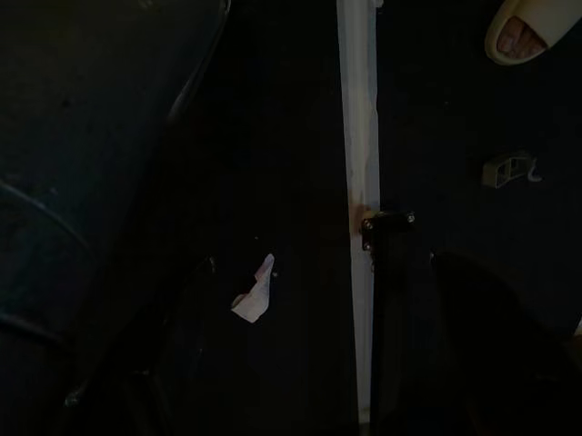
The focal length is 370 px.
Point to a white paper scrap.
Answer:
(254, 292)

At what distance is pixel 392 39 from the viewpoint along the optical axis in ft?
1.59

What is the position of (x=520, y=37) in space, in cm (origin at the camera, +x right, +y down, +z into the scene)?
(29.8, -22.7, 47.2)

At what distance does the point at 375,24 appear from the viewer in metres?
0.47

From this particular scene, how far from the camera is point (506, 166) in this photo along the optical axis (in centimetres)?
55.1

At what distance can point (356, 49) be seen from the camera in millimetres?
473

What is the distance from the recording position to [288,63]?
1.602 feet

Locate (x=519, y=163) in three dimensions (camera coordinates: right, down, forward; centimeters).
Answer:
(35.1, -7.5, 55.8)

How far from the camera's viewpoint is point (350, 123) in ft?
1.70

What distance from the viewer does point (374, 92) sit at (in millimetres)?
499

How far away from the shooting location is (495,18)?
0.47 m
